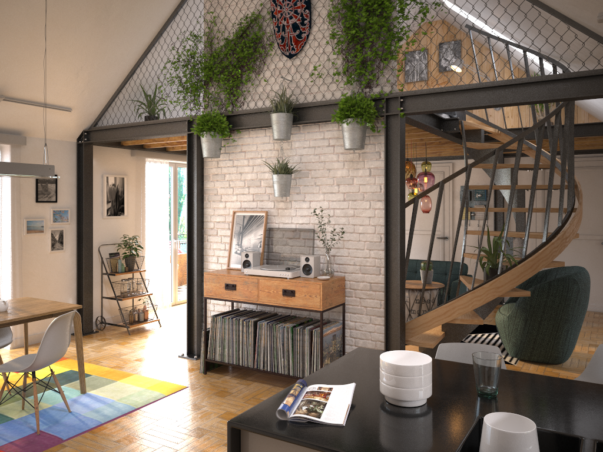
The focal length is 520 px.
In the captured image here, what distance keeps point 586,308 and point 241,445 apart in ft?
15.1

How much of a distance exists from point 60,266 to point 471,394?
5631mm

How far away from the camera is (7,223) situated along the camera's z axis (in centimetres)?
567

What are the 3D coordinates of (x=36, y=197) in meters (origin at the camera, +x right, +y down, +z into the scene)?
(-3.05, -0.07, 6.01)

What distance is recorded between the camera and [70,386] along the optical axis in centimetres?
454

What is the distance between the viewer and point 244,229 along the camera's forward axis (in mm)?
5151

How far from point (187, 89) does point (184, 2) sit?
0.98 m

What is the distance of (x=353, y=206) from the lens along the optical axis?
462 centimetres

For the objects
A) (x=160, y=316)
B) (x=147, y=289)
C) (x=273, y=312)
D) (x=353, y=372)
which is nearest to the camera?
(x=353, y=372)

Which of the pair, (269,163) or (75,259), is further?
(75,259)

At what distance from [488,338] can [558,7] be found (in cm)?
396

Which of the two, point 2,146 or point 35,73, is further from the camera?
point 2,146

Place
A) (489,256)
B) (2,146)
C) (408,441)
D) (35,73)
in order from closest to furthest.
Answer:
1. (408,441)
2. (489,256)
3. (35,73)
4. (2,146)

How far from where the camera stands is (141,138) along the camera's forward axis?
5884mm

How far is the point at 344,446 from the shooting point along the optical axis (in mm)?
1478

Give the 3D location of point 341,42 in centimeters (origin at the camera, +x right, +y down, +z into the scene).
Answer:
(34, -138, 448)

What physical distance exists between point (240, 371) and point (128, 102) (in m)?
3.55

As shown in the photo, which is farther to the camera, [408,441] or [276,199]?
[276,199]

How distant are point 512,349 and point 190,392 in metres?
3.23

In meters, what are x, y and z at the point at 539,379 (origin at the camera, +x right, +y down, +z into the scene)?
(0.93, 0.69, 2.05)

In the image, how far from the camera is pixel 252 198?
5176 millimetres

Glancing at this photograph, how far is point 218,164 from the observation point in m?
5.41

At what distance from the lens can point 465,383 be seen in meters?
2.00
